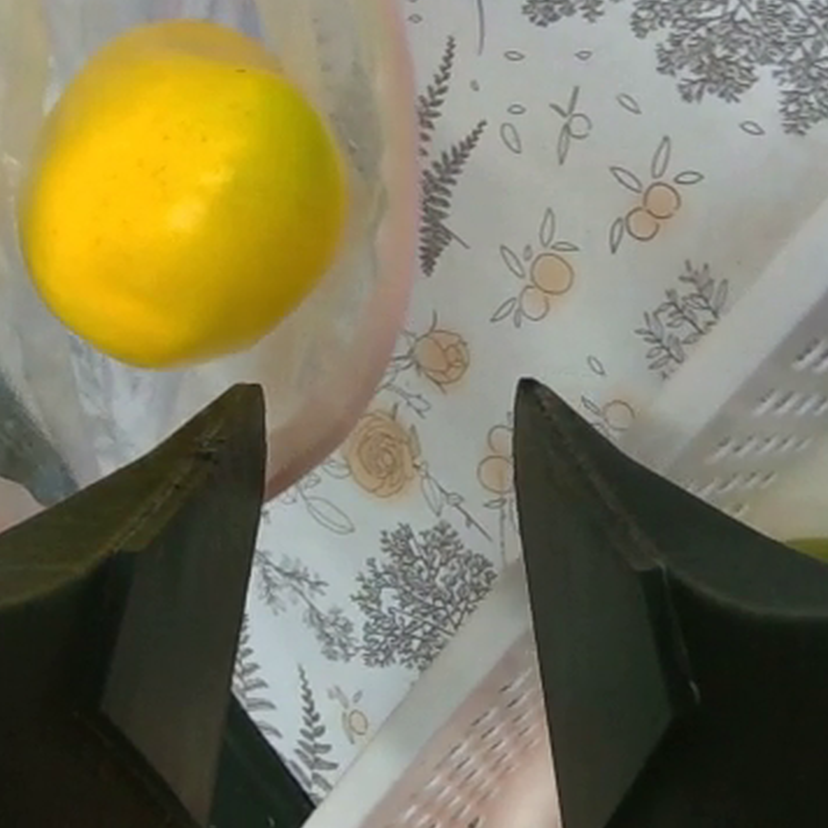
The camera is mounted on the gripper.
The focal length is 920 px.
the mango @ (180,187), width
Just about 4.9 centimeters.

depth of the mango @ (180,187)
Its depth is about 12.7 centimeters.

